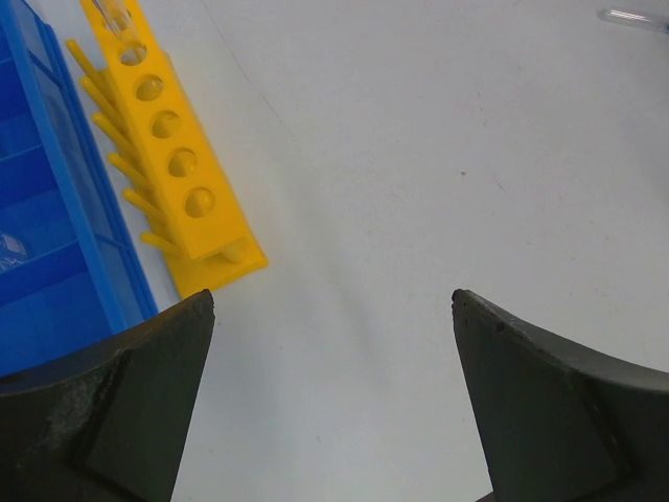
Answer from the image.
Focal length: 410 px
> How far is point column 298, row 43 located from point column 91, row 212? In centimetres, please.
25.2
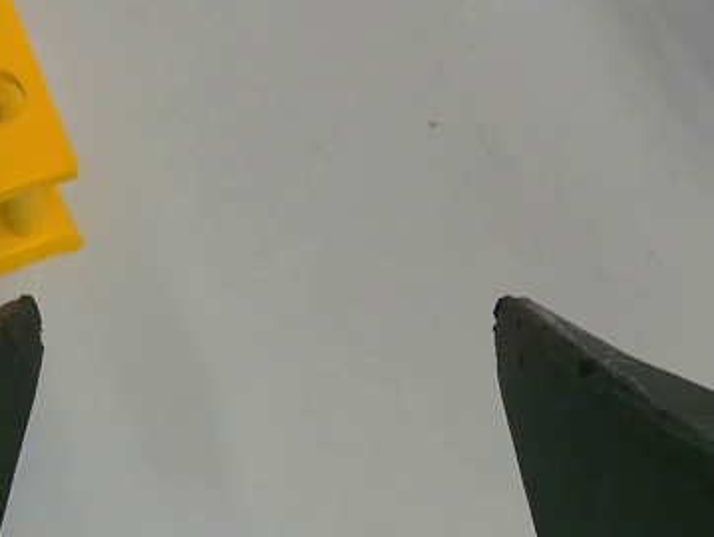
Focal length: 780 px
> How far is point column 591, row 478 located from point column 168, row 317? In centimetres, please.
26.5
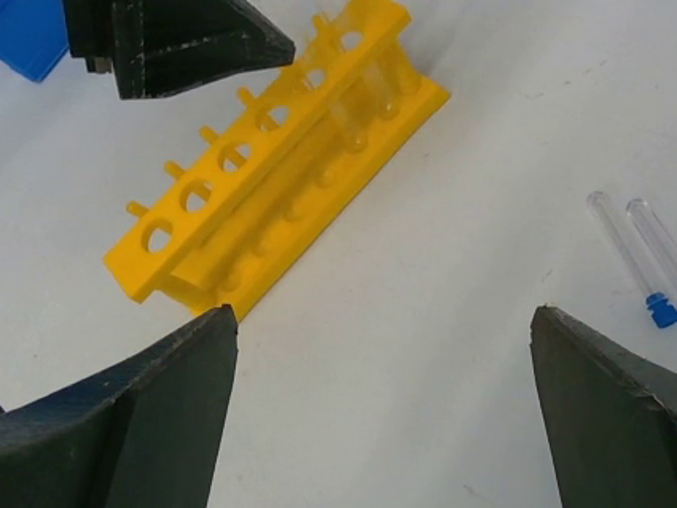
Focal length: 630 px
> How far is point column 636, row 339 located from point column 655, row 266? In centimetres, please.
4.4
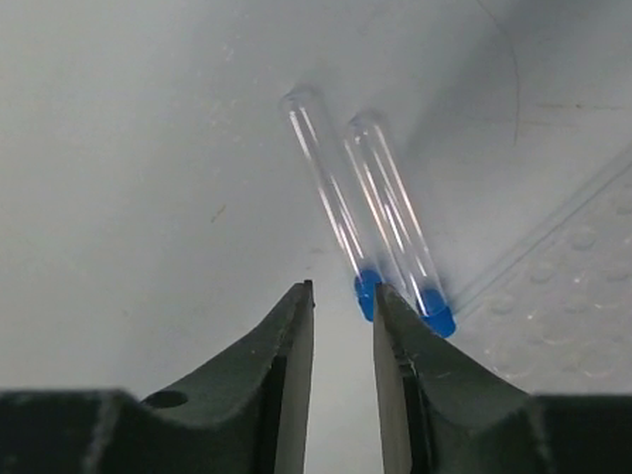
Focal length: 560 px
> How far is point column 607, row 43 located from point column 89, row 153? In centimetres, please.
18.1
